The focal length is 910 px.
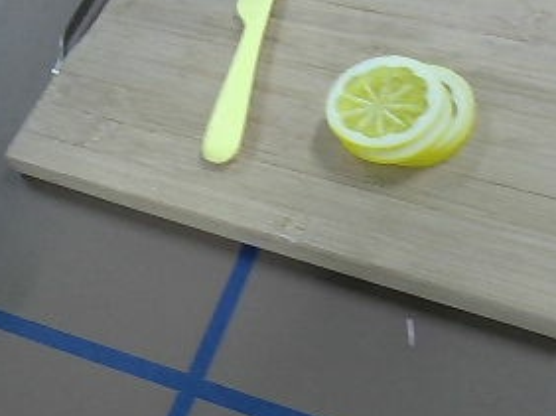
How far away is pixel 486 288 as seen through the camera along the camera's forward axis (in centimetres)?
42.9

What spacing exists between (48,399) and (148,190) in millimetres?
125

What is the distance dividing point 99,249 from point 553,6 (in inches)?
11.06

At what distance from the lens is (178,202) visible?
0.49 metres

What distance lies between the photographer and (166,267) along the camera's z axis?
49.0 centimetres

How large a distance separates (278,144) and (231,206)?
4.4 cm

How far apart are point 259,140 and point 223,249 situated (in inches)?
2.48

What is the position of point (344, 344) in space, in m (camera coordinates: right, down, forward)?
(0.033, 0.067, 0.445)

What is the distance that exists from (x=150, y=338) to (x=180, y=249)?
2.11 inches

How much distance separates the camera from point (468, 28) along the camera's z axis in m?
0.51

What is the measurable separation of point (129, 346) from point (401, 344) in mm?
141

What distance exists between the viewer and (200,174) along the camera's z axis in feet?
1.64

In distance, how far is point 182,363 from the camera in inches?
18.00

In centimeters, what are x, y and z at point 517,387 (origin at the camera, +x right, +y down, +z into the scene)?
(11.0, 8.2, 41.5)

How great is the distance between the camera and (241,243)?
1.602 feet

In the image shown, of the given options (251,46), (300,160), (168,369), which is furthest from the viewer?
(251,46)

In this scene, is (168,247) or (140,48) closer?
(168,247)

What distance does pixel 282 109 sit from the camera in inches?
20.11

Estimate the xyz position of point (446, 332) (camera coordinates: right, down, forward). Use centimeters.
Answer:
(8.1, 6.0, 43.7)

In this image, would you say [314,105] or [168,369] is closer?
[168,369]

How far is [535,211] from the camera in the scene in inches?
17.54

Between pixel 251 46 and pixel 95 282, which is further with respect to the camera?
pixel 251 46

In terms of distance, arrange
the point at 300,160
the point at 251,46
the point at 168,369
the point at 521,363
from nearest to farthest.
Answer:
the point at 521,363, the point at 168,369, the point at 300,160, the point at 251,46
